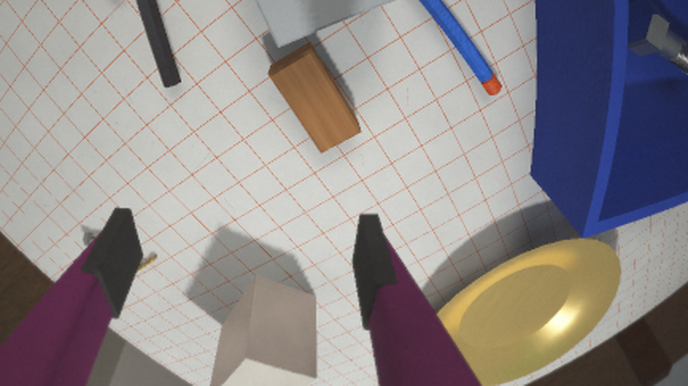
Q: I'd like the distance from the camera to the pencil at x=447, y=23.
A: Approximately 0.147 metres.
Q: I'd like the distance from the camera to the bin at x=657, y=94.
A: Approximately 0.178 metres.
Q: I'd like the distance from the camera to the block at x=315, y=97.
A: Approximately 0.151 metres.
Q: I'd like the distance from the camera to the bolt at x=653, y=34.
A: Approximately 0.133 metres.
